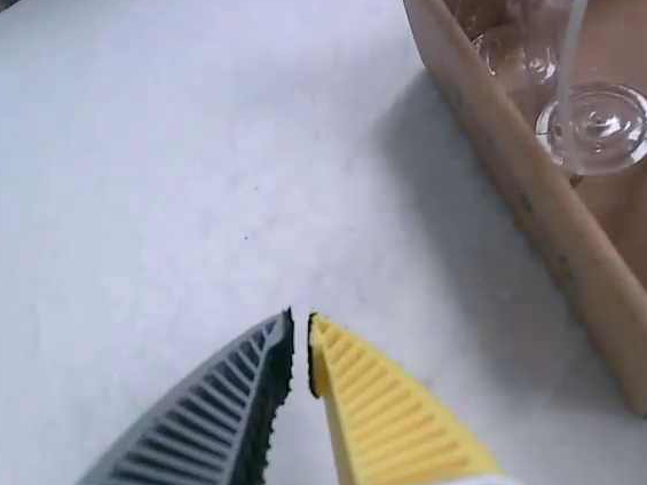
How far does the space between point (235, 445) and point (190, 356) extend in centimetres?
11.4

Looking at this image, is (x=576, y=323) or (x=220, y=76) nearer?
(x=576, y=323)

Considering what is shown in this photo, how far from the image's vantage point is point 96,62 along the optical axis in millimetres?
322

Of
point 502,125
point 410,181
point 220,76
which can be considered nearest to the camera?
point 502,125

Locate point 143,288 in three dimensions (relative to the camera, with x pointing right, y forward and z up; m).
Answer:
(-0.077, 0.222, -0.020)

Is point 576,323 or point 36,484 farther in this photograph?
point 36,484

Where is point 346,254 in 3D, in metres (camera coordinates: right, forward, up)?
(0.008, 0.188, -0.004)

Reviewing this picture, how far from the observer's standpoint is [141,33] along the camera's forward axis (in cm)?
31.4

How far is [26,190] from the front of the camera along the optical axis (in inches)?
11.52

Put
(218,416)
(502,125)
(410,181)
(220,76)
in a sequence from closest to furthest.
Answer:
(218,416) → (502,125) → (410,181) → (220,76)

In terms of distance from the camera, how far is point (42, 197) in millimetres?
283

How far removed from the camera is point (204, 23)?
0.291 m

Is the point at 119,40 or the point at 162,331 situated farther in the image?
the point at 119,40

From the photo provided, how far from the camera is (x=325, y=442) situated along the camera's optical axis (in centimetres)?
16.1

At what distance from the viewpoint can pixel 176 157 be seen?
0.824ft

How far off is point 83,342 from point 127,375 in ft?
0.107

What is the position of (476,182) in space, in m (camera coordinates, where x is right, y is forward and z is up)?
(0.053, 0.179, 0.021)

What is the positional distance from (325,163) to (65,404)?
144mm

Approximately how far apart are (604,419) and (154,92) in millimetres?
256

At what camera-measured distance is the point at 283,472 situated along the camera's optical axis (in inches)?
6.40

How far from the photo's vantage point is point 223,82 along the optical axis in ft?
0.857

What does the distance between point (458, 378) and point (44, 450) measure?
0.166m

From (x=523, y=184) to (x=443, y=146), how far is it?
2.06 inches
